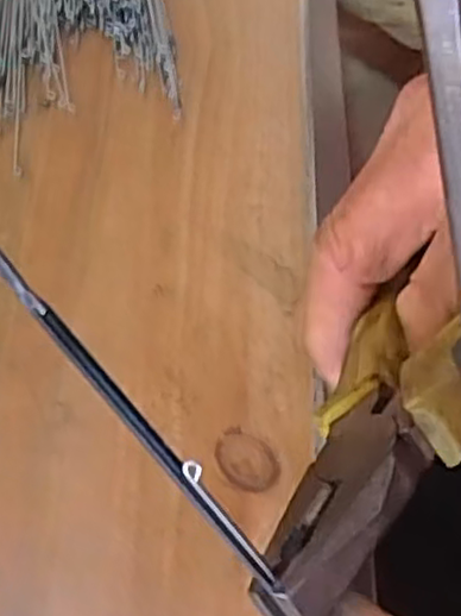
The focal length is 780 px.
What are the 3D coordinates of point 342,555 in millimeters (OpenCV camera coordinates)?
(19, 44, 152)

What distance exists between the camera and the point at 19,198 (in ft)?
0.920

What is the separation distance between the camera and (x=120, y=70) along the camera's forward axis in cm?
30.2

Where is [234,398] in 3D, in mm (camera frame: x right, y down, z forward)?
(1, 29, 263)

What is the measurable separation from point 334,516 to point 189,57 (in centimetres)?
21.0

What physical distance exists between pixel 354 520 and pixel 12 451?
5.29 inches

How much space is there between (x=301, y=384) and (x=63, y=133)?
0.127 meters

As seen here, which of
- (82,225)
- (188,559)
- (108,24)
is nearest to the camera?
(188,559)

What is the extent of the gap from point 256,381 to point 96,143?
0.349 feet

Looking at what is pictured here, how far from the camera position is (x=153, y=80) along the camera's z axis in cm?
30.1

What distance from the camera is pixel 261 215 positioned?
0.286 m

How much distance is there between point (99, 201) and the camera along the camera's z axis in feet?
0.926

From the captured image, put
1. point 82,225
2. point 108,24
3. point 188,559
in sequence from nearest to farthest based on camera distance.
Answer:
point 188,559, point 82,225, point 108,24

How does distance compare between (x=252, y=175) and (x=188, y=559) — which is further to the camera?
(x=252, y=175)

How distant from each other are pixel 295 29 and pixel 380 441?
0.675 feet

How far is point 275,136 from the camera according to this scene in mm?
299

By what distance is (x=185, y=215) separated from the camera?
0.937 ft

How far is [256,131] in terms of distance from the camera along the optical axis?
30.0 cm

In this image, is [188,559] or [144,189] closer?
[188,559]

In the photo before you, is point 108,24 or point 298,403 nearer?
point 298,403

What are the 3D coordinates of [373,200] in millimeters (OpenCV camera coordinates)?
(37, -29, 208)

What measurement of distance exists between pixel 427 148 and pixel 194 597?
5.75 inches

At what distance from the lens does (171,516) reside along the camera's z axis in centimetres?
24.8
